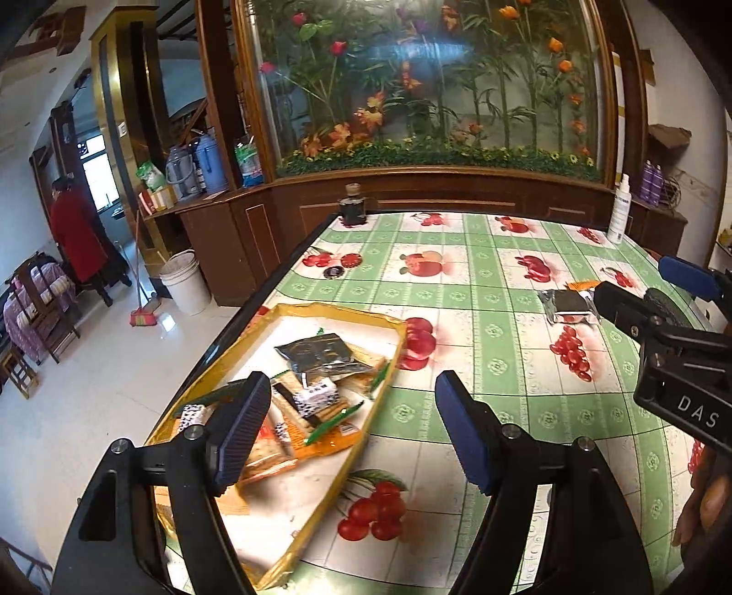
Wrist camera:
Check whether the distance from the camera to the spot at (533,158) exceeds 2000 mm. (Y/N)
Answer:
N
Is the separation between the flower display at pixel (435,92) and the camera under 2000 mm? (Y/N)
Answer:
Y
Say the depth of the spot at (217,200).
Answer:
Its depth is about 1323 mm.
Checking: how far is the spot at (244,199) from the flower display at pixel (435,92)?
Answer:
Approximately 1093 mm.
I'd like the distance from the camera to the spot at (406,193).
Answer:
1253 mm or so.
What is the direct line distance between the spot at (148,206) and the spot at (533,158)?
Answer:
I'd say 2307 mm.
